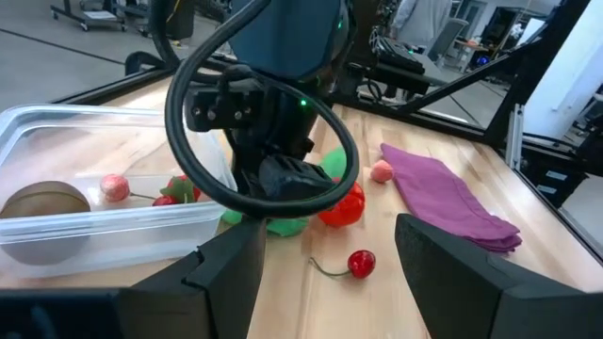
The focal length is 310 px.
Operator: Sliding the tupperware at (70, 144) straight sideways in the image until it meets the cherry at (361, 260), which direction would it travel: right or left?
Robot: Right
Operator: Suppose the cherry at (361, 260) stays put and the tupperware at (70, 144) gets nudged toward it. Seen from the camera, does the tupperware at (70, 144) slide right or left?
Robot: Right
